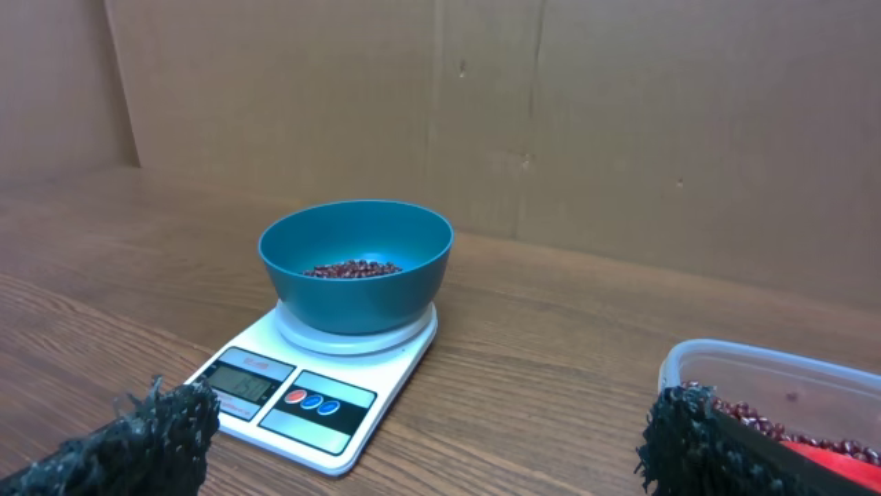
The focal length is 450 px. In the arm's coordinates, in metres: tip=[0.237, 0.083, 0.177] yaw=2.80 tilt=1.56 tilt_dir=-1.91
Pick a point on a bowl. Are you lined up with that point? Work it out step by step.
Bowl: pixel (355, 283)
Where the gripper would land if lowered vertically: below the picture
Offset right in the picture ≈ -0.057 m
Offset up in the picture ≈ 0.208 m
Picture right, in the arm's axes = (cos(yaw), sin(yaw)) = (cos(2.80), sin(2.80)) = (-0.942, 0.335)
Picture up, in the arm's axes = (-sin(yaw), cos(yaw)) = (-0.335, -0.942)
Move = offset right · picture right + offset up · picture up = -0.057 · (-0.942, 0.335) + 0.208 · (-0.335, -0.942) = (-0.016, -0.215) m
Goal = tip + move = (0.237, 0.083) + (-0.016, -0.215) = (0.221, -0.132) m
Length of the move = √((-0.016)² + (-0.215)²) = 0.216 m
Lined up (within 0.02 m)? 0.216 ≥ 0.02, so no
